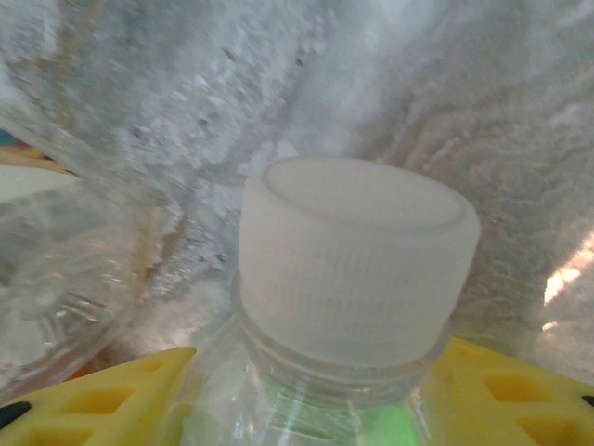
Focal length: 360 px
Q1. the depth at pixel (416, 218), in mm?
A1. Close to 62 millimetres.

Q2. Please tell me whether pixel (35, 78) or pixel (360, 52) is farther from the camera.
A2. It would be pixel (35, 78).

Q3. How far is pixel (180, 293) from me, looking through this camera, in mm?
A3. The depth is 118 millimetres.

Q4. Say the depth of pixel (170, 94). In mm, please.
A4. Looks like 95 millimetres.

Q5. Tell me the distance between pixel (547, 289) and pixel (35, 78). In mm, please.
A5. roughly 150 millimetres

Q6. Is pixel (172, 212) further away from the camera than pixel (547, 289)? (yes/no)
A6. Yes.

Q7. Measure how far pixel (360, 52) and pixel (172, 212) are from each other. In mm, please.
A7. 68 millimetres

